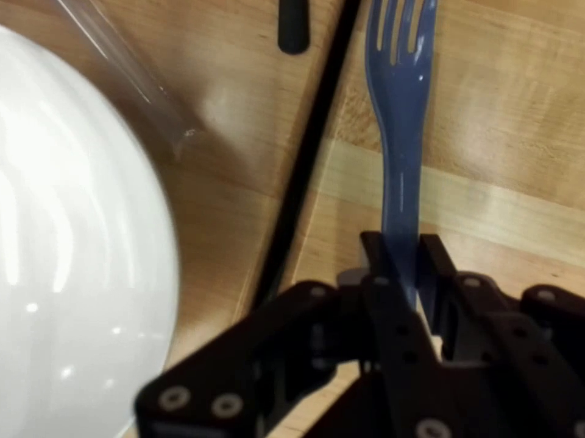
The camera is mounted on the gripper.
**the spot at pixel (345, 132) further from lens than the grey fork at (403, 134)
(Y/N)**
Y

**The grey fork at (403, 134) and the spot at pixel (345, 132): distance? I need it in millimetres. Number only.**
52

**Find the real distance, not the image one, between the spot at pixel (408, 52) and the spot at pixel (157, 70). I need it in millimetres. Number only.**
124

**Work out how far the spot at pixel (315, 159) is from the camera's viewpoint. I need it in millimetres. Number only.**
227

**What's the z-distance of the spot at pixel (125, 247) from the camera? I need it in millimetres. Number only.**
202

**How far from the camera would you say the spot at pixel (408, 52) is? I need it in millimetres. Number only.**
168

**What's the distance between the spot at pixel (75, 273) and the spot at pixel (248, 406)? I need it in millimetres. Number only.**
162

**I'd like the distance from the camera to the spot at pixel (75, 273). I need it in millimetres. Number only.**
218

